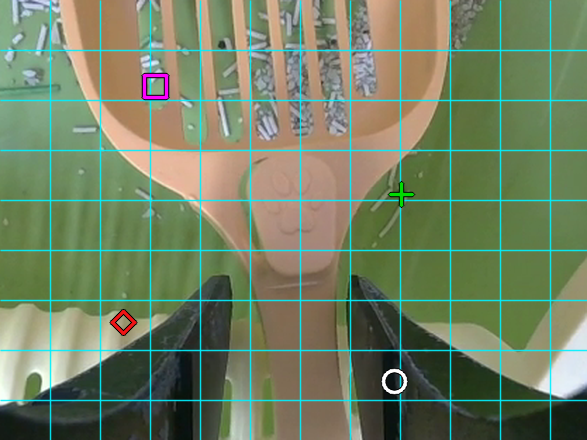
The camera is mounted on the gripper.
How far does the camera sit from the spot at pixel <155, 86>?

19.8 cm

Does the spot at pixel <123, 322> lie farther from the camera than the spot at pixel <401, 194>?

no

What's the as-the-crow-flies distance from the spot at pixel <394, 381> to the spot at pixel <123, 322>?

8.5 cm

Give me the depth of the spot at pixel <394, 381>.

8.8 cm

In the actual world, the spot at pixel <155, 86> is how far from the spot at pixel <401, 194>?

10.4 cm

